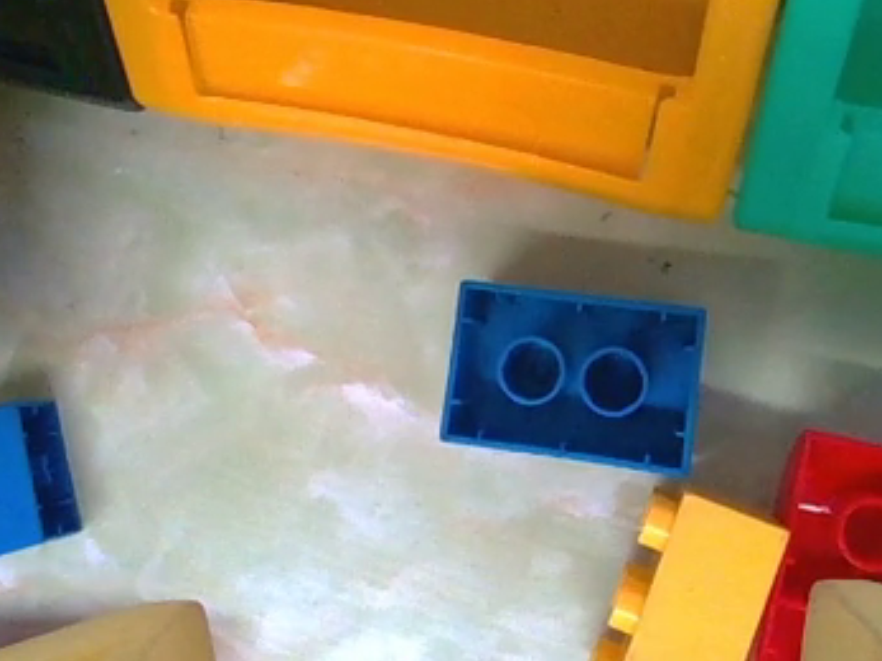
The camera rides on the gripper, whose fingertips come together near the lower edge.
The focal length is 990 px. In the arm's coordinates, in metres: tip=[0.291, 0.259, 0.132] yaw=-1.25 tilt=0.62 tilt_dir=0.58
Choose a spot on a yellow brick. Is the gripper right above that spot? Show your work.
Yellow brick: pixel (685, 631)
Spot straight below the gripper: (606, 515)
Error right in the picture ≈ 0.016 m
Error up in the picture ≈ -0.017 m
Picture right, in the arm's axes = (cos(yaw), sin(yaw)) = (cos(-1.25), sin(-1.25)) = (0.315, -0.949)
Picture up, in the arm's axes = (-sin(yaw), cos(yaw)) = (0.949, 0.315)
Move = error right × picture right + error up × picture up = 0.016 × (0.315, -0.949) + (-0.017) × (0.949, 0.315) = (-0.011, -0.021) m
Target = tip + move = (0.291, 0.259) + (-0.011, -0.021) = (0.280, 0.238) m
Length of the move = √((-0.011)² + (-0.021)²) = 0.024 m
Lined up (within 0.02 m)? 0.024 ≥ 0.02, so no
